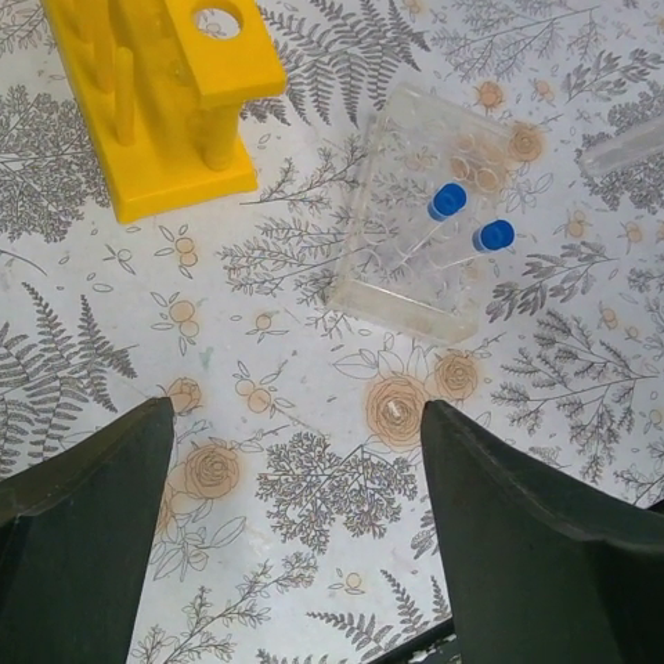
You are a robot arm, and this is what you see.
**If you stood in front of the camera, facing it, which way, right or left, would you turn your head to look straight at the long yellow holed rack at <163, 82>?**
Right

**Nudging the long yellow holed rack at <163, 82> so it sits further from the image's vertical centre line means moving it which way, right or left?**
Left

